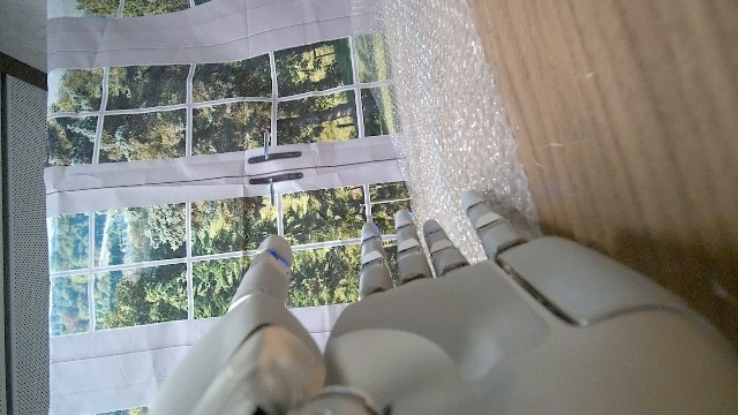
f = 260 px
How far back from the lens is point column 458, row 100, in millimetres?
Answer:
209 mm
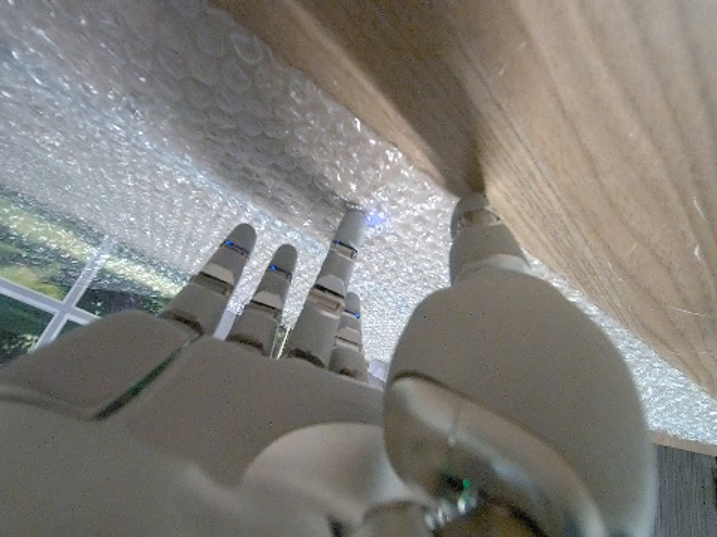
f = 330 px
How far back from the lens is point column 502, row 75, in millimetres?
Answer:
98 mm
